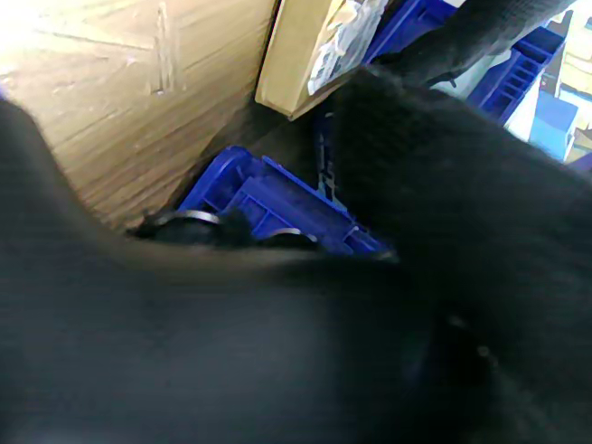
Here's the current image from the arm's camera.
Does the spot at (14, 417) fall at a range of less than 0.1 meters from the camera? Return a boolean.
true

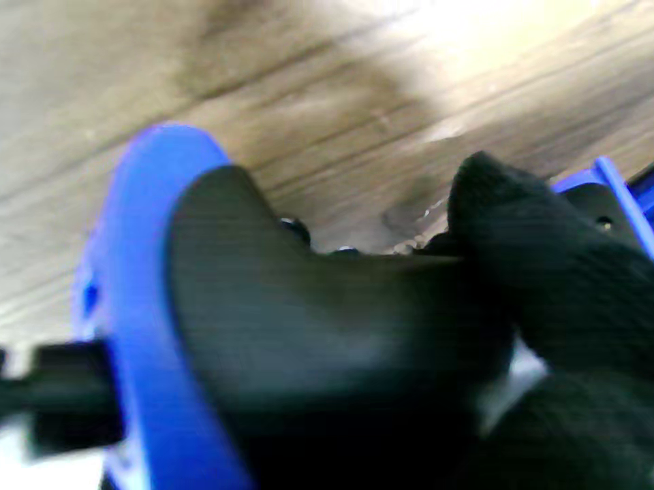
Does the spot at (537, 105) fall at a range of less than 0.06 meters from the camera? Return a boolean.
false

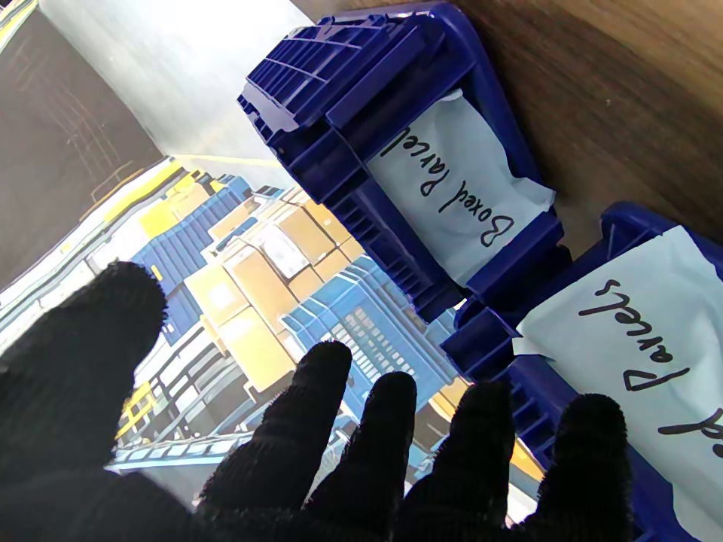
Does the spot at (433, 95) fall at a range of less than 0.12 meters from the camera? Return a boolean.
false

